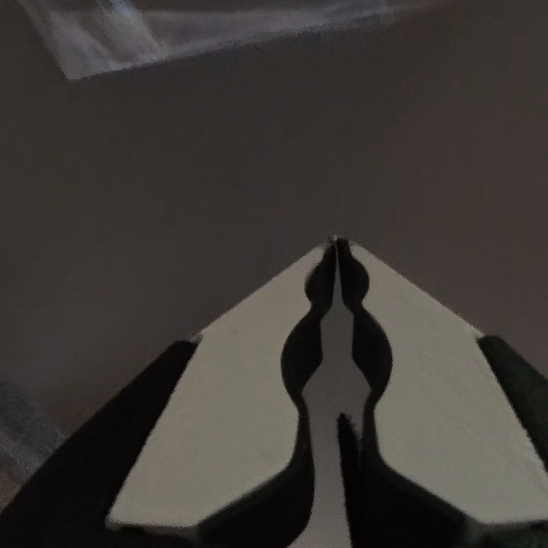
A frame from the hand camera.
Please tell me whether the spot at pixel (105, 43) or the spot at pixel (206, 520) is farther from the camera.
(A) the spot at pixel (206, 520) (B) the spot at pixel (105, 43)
(B)
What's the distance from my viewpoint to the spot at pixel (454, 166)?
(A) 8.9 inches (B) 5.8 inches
(B)
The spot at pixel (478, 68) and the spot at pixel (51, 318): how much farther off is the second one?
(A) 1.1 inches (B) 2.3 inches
(B)
